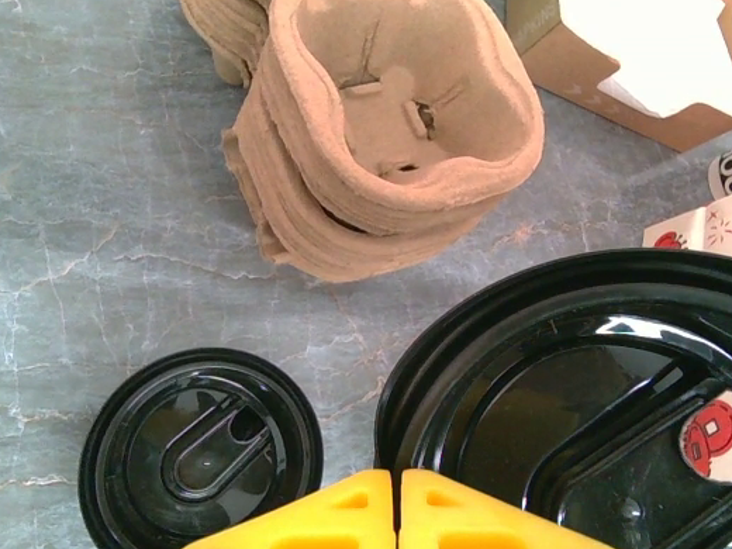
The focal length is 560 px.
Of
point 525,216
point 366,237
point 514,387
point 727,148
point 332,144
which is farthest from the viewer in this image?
point 727,148

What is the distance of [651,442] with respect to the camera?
98mm

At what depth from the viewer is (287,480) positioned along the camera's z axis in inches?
9.05

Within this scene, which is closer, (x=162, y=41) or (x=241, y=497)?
(x=241, y=497)

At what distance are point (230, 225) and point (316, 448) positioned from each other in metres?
0.130

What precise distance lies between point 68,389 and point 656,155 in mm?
474

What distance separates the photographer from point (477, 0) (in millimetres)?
238

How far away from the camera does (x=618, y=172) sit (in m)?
0.447

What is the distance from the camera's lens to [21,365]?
24.2 centimetres

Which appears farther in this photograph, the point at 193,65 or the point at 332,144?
the point at 193,65

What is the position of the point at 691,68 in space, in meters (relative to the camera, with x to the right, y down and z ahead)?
(0.265, -0.168, 0.442)

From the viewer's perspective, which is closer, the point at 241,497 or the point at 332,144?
the point at 332,144

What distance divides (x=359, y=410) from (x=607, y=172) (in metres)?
0.289

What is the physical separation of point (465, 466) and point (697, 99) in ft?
1.457

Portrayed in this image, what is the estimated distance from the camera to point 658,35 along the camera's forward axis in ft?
1.435

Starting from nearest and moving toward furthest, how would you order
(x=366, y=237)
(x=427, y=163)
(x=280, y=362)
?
(x=366, y=237) < (x=427, y=163) < (x=280, y=362)

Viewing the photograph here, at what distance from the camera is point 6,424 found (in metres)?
0.234

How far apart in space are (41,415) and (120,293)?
0.204 ft

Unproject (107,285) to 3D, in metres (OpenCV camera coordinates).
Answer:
(-0.121, 0.005, 0.264)

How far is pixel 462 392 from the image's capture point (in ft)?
0.317

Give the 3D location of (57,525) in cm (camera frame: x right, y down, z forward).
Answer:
(-13.0, 10.6, 23.2)

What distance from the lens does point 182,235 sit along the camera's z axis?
28.4 cm

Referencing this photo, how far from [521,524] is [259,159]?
0.197m
